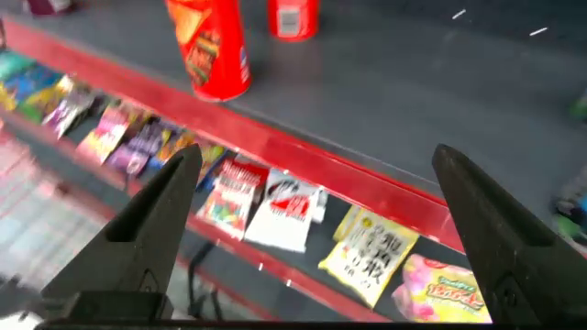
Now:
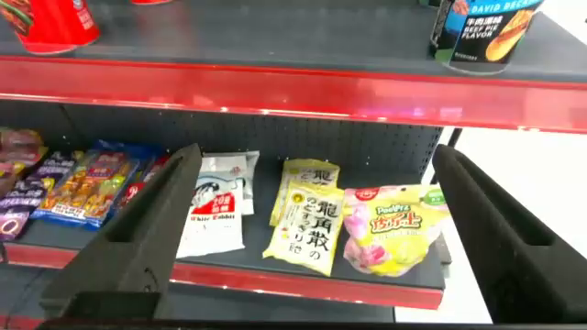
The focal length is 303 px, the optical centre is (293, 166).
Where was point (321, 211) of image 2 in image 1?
[385, 243]
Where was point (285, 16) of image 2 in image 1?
[414, 97]
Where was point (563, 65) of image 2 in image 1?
out of view
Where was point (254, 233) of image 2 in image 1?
[317, 240]
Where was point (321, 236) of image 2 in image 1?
[377, 267]
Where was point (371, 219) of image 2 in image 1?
[430, 283]
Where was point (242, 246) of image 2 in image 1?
[303, 249]
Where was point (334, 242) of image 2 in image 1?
[387, 278]
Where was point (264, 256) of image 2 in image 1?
[319, 266]
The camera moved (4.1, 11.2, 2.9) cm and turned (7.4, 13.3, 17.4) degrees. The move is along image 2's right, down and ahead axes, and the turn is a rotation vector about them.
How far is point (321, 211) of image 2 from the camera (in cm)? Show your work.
In image 1: (385, 243)
Lens distortion: small
With the camera's turn undone = (385, 243) rotated by (-7.4, -13.3, -17.4) degrees = (339, 260)
Shift in y = 260 - 211 = 49 px
Pixels from centre = 260 - 166 = 94 px
Depth = (focal length · move down - pixels from centre · move ahead) / shift = (303 · 11.2 - 94 · 2.9) / 49 = (3393.6 - 272.6) / 49 = 3121 / 49 = 63.7 cm
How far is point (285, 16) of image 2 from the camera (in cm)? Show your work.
In image 1: (414, 97)
Lens distortion: small
With the camera's turn undone = (414, 97) rotated by (-7.4, -13.3, -17.4) degrees = (319, 119)
Shift in y = 119 - 16 = 103 px
Pixels from centre = 119 - 166 = -47 px
Depth = (focal length · move down - pixels from centre · move ahead) / shift = (303 · 11.2 - (-47) · 2.9) / 103 = (3393.6 - (-136.3)) / 103 = 3529.9 / 103 = 34.3 cm
